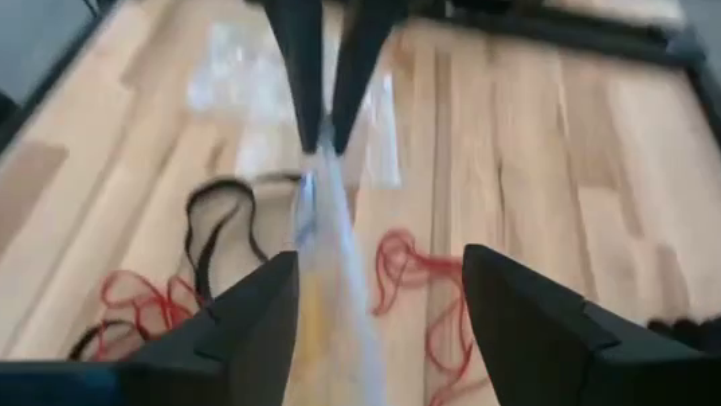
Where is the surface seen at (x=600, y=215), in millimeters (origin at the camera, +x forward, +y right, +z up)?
(438, 236, -12)

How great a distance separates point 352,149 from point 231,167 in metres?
0.118

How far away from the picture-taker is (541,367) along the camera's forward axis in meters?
0.076

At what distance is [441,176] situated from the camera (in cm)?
43.5

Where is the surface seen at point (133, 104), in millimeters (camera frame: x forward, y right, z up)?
(426, -229, 100)

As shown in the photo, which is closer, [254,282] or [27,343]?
[254,282]

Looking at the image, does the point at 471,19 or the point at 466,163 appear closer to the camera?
the point at 466,163

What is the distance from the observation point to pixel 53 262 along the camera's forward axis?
1.081 feet

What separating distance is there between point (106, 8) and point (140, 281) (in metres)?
0.361

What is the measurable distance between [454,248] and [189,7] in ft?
1.397

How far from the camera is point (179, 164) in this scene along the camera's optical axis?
39.6cm

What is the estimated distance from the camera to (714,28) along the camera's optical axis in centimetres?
230.3

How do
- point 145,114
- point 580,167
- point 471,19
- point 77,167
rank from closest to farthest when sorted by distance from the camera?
point 77,167 → point 145,114 → point 580,167 → point 471,19

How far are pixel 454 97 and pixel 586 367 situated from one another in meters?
0.465

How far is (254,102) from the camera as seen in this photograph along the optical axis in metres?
0.449

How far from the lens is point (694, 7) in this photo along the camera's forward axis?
2.396 metres

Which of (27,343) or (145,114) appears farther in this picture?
(145,114)

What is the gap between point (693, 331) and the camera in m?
0.361

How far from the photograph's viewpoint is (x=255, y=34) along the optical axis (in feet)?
1.673

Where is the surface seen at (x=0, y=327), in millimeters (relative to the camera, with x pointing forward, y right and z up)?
(299, -257, -89)

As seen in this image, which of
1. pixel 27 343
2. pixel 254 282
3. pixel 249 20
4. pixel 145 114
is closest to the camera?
pixel 254 282

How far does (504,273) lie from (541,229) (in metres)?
0.359

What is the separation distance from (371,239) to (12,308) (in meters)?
0.279
